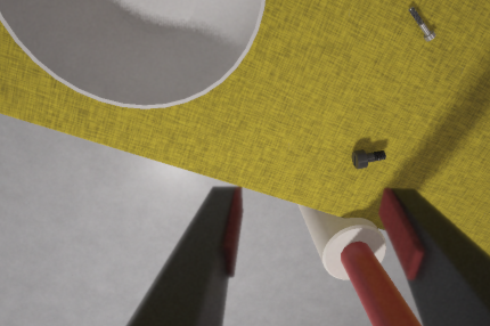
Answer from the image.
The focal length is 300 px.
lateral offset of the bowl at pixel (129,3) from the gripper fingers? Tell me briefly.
Approximately 147 mm to the left.
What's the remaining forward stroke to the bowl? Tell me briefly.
Around 246 mm forward.
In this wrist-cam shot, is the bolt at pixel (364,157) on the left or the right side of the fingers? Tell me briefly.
Right.
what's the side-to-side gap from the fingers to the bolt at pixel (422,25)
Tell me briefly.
148 mm to the right.
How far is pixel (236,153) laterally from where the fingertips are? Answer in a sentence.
It comes to 54 mm to the left.
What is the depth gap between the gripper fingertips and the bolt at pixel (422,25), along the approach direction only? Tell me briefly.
284 mm along the approach axis.
